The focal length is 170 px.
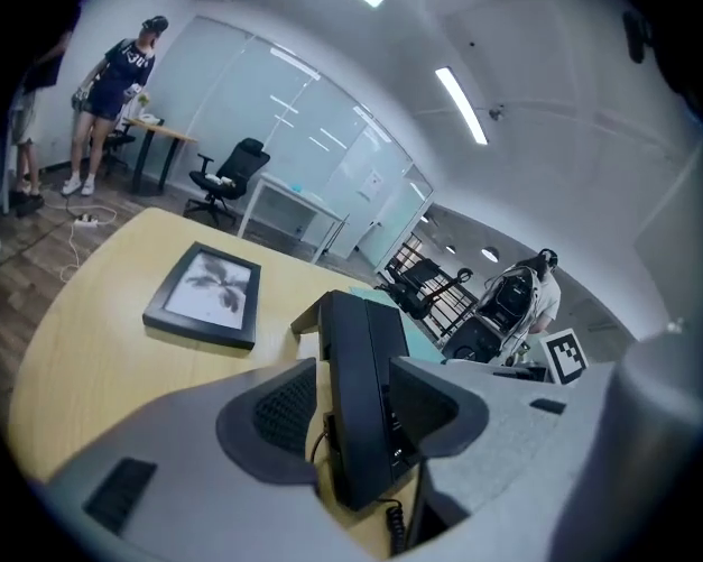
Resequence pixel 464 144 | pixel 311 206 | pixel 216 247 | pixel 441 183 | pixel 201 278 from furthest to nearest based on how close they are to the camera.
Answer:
pixel 441 183
pixel 464 144
pixel 311 206
pixel 216 247
pixel 201 278

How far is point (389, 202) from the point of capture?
3.261 meters

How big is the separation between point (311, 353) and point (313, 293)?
142 millimetres

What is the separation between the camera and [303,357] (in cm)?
20.0

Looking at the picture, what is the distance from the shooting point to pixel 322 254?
8.800 feet

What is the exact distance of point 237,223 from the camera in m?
1.839

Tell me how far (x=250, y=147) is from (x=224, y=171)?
411 mm

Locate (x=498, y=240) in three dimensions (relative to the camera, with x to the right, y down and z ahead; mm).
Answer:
(3786, -1035, 3497)

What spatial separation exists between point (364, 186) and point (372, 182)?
0.568ft

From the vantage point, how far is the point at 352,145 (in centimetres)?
223.6

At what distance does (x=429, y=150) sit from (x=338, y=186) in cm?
209.5

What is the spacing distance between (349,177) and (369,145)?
25.52 inches

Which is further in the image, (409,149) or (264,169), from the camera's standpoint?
(409,149)

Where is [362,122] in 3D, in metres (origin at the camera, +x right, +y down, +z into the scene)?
(0.172, -2.465, 2.057)

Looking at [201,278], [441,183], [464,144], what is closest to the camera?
[201,278]

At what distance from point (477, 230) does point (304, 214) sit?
4.473 meters

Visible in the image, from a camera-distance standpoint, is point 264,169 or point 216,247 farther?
point 264,169

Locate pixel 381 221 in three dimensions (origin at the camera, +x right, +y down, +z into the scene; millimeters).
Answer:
(655, -1290, 3519)

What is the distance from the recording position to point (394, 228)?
3716 millimetres

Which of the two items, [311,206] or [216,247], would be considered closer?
[216,247]

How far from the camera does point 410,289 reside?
6.666ft

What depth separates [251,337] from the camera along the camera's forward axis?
16.0cm

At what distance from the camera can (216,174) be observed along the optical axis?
1498 millimetres
